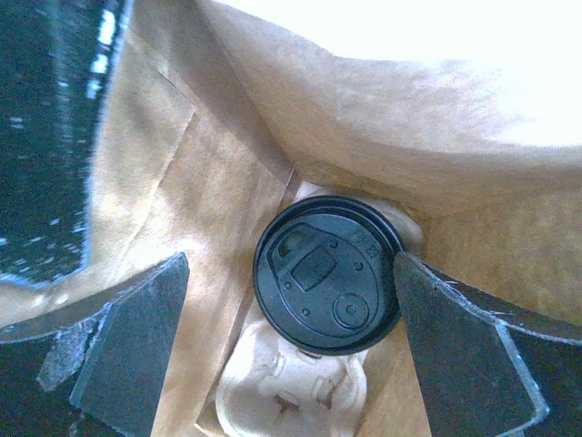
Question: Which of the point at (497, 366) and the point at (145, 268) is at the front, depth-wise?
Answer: point at (497, 366)

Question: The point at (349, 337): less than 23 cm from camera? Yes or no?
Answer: yes

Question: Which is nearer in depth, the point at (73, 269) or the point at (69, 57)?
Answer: point at (69, 57)

